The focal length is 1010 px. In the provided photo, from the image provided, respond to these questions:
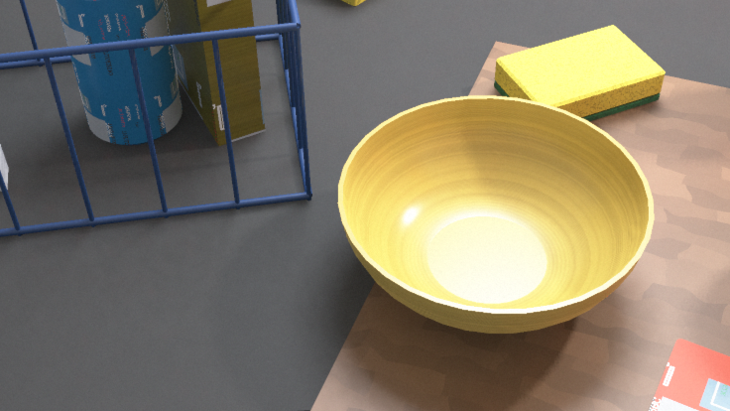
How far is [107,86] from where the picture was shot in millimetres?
708

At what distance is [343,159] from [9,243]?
241 millimetres

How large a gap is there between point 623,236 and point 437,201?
128 mm

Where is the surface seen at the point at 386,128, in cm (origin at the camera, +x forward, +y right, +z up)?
(66.7, 1.4, 5.1)

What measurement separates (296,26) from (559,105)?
227mm

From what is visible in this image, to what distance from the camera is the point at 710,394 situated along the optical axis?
585 millimetres

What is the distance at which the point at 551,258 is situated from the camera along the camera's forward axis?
657mm

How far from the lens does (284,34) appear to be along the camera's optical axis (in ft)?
2.572

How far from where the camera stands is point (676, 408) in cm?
57.9

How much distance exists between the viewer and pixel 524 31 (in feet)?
2.791

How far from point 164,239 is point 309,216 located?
0.100m

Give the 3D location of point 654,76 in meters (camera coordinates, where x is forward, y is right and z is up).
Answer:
(0.758, 0.216, 0.096)

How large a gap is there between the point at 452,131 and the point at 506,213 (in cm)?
6.7

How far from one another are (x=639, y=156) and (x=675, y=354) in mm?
179

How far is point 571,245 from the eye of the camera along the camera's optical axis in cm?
66.0

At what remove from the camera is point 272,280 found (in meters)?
0.655

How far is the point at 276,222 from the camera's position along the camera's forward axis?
0.693 metres

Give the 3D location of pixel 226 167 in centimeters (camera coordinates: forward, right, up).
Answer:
(73.4, -10.1, 2.8)
